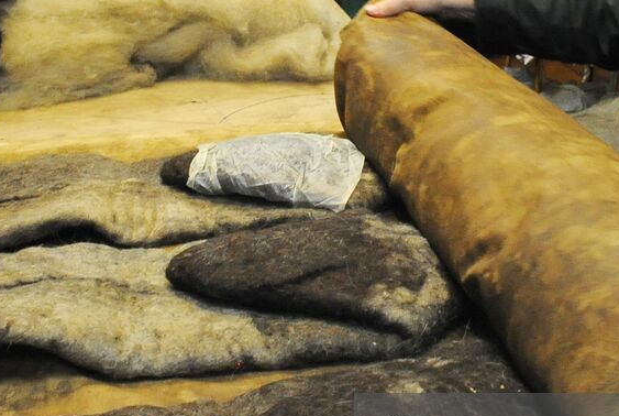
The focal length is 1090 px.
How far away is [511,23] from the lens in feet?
5.89

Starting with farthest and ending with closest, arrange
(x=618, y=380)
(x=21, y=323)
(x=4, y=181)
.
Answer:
(x=4, y=181) → (x=21, y=323) → (x=618, y=380)

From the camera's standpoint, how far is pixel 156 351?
4.15 ft

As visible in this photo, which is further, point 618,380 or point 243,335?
point 243,335

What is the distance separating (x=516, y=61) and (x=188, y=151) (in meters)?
3.10

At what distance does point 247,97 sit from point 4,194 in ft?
3.02

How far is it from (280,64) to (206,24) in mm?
198

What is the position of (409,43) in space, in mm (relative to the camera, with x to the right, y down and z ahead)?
(157, -257, 1689)

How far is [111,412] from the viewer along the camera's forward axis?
1.16 meters

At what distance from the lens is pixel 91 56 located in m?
2.41

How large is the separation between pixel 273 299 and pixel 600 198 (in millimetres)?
402

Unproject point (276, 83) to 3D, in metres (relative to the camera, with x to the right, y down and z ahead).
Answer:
(-0.08, -0.30, 2.57)

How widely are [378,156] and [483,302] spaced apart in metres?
0.43

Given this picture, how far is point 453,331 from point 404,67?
0.47m

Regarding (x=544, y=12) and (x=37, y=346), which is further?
(x=544, y=12)

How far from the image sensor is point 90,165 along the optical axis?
177 cm

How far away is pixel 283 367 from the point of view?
1.27m

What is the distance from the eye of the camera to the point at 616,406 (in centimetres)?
100

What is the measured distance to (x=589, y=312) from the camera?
1.05m

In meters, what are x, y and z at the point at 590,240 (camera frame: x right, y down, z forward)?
(0.29, 0.03, 1.11)

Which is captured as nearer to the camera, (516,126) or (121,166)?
(516,126)

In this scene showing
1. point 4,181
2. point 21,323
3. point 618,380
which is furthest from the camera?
point 4,181

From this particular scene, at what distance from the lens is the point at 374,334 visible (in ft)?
4.17
